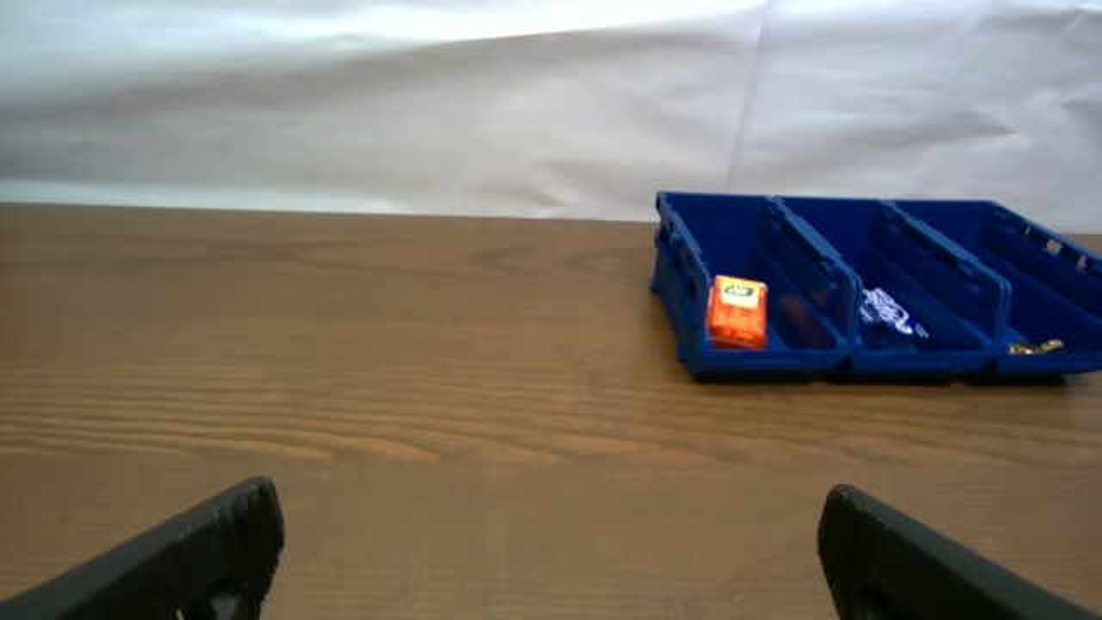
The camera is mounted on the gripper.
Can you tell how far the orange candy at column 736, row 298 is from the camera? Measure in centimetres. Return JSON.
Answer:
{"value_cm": 39.4}
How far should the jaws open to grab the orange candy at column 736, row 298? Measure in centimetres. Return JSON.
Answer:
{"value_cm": 3.9}
